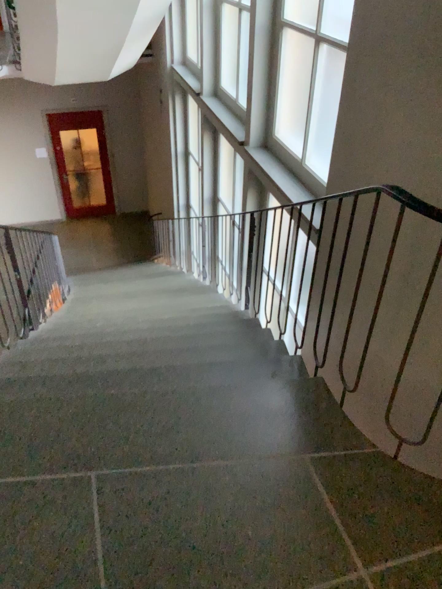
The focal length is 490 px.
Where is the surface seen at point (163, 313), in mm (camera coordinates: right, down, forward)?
(-458, 200, 3984)

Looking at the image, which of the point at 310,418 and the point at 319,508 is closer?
the point at 319,508

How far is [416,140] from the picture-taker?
1978mm

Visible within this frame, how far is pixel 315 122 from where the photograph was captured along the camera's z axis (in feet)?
11.1

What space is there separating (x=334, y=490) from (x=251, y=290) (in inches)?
85.3

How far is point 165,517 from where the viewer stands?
5.07 ft

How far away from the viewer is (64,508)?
157 cm

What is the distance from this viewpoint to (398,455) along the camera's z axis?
89.8 inches

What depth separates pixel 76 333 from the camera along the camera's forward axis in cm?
334

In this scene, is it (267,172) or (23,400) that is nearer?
(23,400)

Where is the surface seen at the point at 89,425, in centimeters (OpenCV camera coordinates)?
(-49, 51, 184)

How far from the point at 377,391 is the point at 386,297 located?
0.54 meters

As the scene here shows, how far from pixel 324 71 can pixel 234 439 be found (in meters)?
2.42

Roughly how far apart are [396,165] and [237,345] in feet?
4.16

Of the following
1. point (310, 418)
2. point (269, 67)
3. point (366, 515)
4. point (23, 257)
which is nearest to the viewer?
point (366, 515)

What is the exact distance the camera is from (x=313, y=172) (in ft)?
11.5

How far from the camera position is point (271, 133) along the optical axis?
397 centimetres

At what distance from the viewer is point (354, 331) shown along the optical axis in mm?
2578

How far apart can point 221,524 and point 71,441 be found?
620 millimetres

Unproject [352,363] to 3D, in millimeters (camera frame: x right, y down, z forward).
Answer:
(712, 406, 2654)

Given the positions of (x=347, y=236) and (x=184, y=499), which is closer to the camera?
(x=184, y=499)

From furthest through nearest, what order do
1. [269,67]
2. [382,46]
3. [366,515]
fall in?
[269,67]
[382,46]
[366,515]

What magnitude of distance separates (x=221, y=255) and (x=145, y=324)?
1526mm
